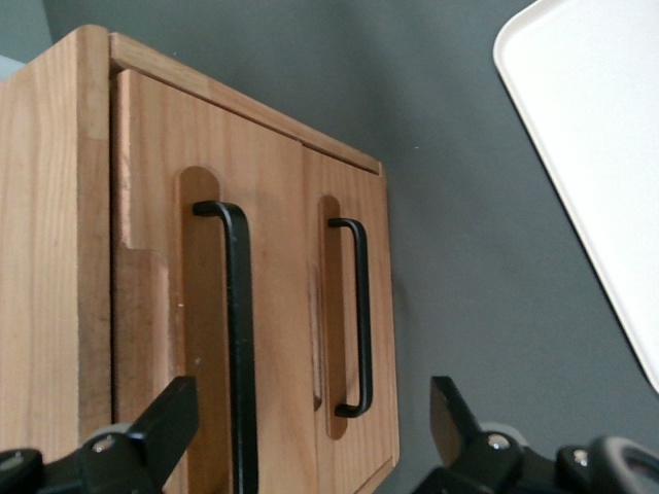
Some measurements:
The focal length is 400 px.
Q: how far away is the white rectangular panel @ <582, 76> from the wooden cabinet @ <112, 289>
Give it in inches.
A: 16 inches
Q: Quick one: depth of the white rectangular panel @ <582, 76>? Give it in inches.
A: 14 inches
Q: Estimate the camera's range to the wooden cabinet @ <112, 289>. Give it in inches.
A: 7 inches
